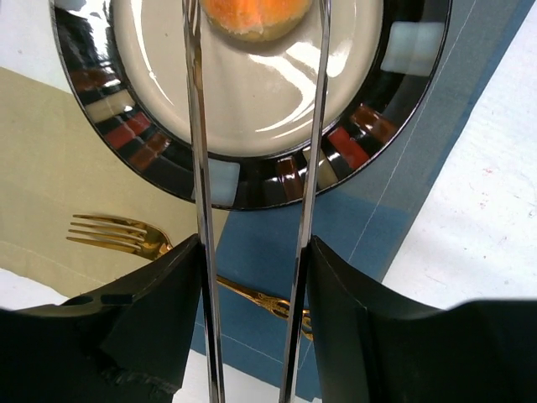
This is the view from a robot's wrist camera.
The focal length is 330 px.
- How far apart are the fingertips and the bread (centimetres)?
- 11.0 cm
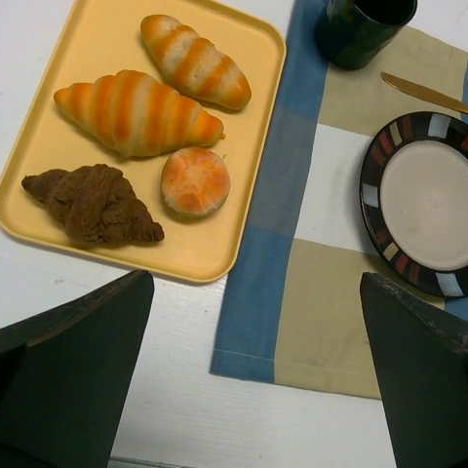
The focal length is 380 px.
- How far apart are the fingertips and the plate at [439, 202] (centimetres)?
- 38.0 cm
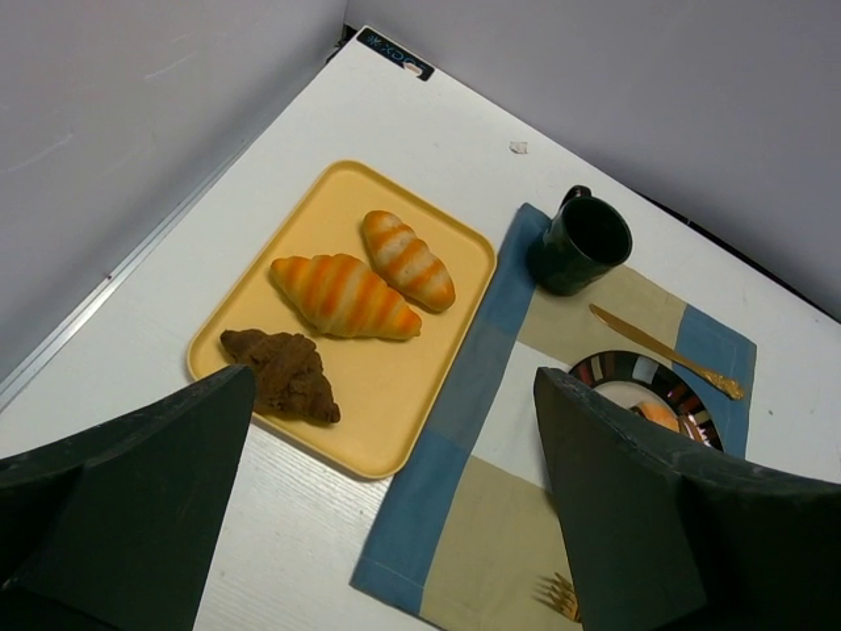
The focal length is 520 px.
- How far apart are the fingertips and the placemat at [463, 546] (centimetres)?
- 36.7 cm
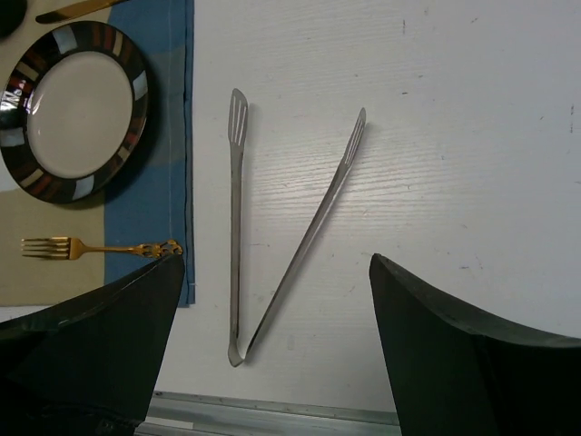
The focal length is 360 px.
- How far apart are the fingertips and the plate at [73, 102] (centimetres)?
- 42.7 cm
